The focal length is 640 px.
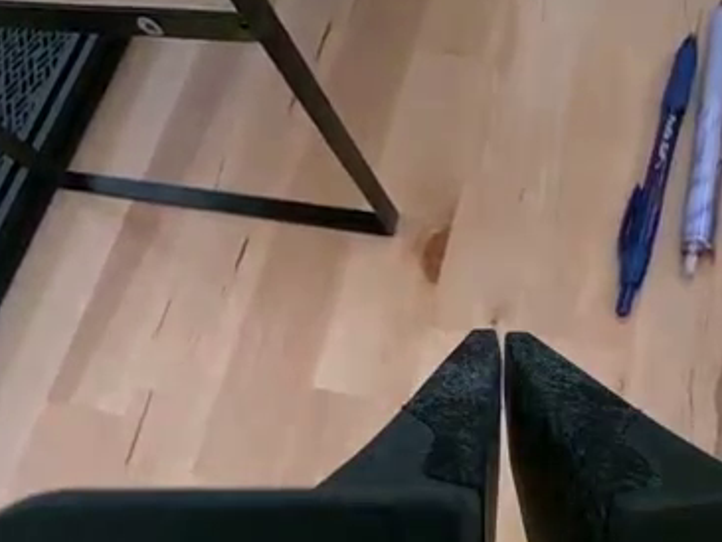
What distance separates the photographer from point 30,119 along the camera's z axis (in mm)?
378

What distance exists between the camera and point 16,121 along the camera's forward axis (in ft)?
1.24

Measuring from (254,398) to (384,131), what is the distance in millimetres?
143

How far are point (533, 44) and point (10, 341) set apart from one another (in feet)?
1.00

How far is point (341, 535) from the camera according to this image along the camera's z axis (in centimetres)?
3.6

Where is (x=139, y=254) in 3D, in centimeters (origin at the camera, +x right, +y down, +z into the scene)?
(-11.1, -0.9, 34.5)

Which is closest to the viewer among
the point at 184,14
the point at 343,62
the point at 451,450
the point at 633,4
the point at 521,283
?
the point at 451,450

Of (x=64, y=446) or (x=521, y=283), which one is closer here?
(x=521, y=283)

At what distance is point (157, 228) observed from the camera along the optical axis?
13.65 inches

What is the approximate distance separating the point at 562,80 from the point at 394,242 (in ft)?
0.38

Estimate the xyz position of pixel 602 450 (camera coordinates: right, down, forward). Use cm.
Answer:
(2.5, 1.8, 6.3)

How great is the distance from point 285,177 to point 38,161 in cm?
13.6

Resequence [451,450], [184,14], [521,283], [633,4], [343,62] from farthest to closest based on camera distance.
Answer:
1. [343,62]
2. [633,4]
3. [521,283]
4. [184,14]
5. [451,450]

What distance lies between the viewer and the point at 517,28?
32.1cm

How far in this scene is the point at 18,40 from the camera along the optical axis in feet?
1.34

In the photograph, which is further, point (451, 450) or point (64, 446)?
point (64, 446)

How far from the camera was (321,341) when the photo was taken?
0.29 meters

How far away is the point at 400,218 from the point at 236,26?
0.14m

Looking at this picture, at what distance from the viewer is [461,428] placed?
0.07 meters

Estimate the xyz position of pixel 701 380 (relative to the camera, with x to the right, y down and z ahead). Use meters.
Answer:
(0.133, 0.043, 0.237)

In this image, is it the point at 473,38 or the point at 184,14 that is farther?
the point at 473,38

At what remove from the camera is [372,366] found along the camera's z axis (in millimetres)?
283

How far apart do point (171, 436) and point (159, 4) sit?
19.0 cm
